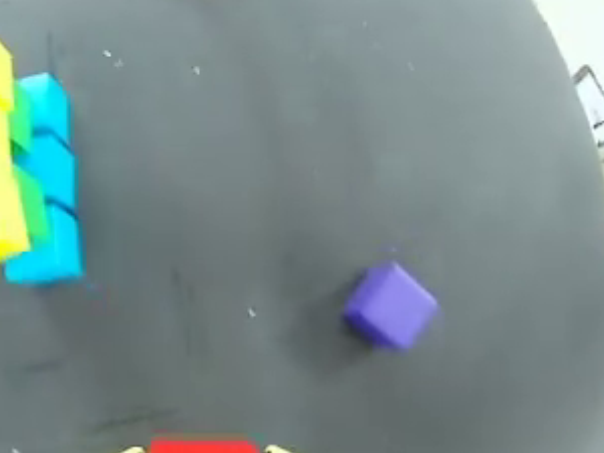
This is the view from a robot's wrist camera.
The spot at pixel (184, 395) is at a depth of nineteen centimetres.
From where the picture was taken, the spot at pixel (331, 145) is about twenty-three centimetres away.
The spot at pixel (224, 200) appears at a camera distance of twenty-one centimetres.
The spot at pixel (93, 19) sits twenty-two centimetres from the camera.
